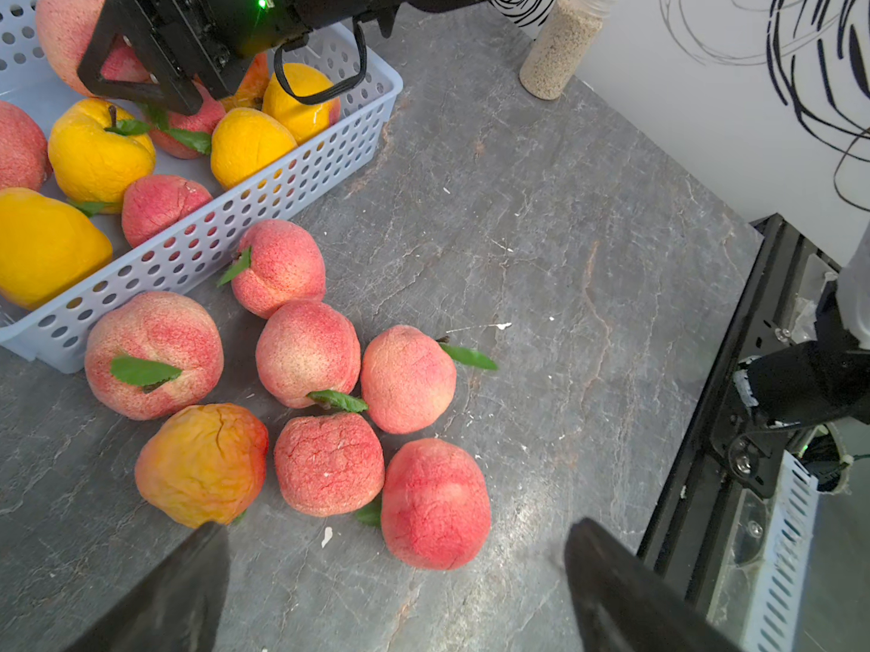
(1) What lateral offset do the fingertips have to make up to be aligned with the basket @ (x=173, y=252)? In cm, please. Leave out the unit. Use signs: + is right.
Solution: -14.5
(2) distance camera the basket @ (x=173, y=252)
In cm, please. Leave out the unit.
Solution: 26.2
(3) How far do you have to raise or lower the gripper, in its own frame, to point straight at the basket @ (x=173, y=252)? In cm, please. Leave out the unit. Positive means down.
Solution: -0.1
